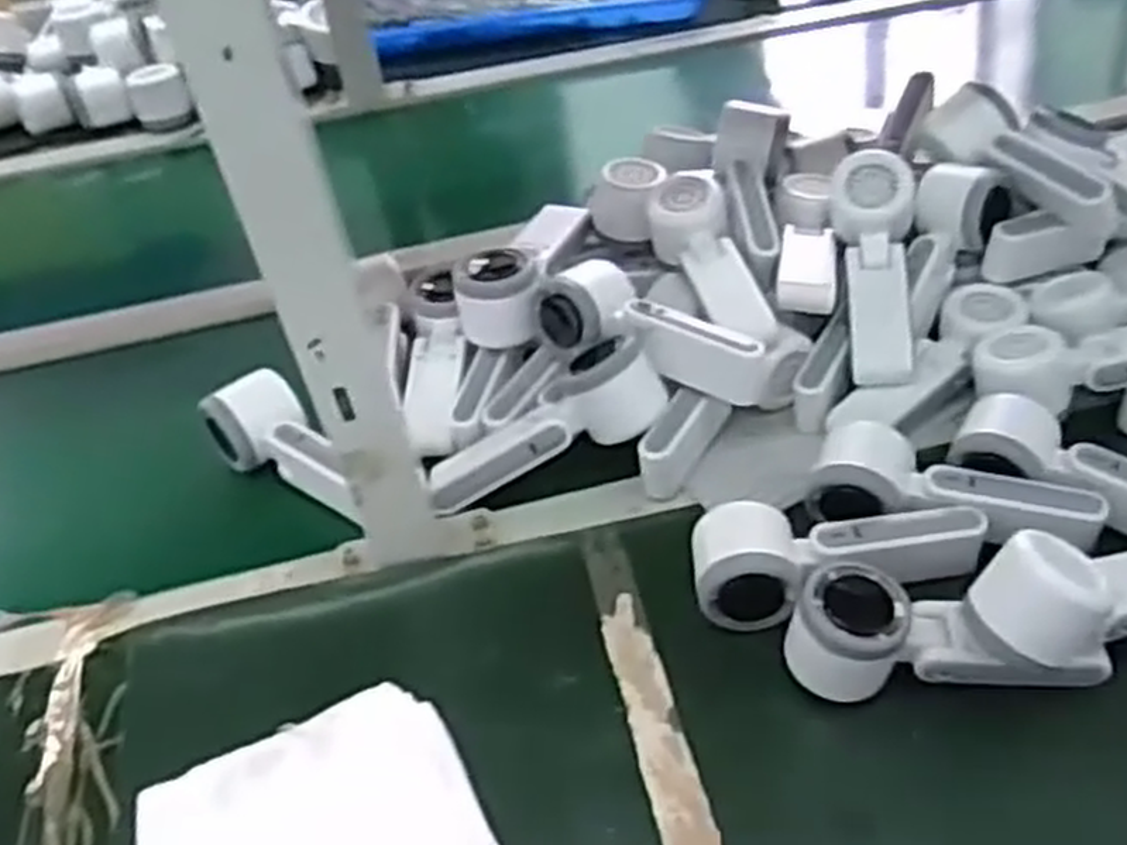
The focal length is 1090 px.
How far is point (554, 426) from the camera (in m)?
0.684
